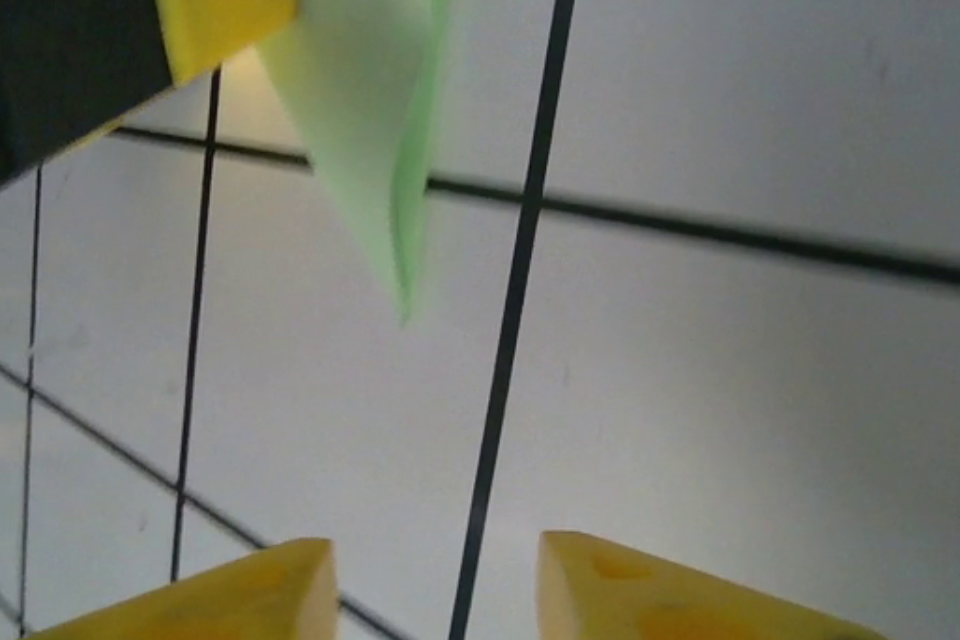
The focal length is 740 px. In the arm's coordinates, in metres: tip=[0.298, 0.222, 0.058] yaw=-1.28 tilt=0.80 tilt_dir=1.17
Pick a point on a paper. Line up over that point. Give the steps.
Paper: at (354, 68)
Where the gripper would land: (604, 494)
Gap right in the image: about -0.054 m
Gap up in the image: about 0.086 m
Image right, in the arm's axes = (cos(yaw), sin(yaw)) = (cos(-1.28), sin(-1.28)) = (0.287, -0.958)
Image up, in the arm's axes = (-sin(yaw), cos(yaw)) = (0.958, 0.287)
Move = gap right * image right + gap up * image up = -0.054 * (0.287, -0.958) + 0.086 * (0.958, 0.287) = (0.067, 0.076) m
Goal = tip + move = (0.298, 0.222) + (0.067, 0.076) = (0.365, 0.298) m
Length of the move = sqrt(0.067^2 + 0.076^2) = 0.101 m
Lined up before the move (within 0.02 m)? 0.101 >= 0.02, so no
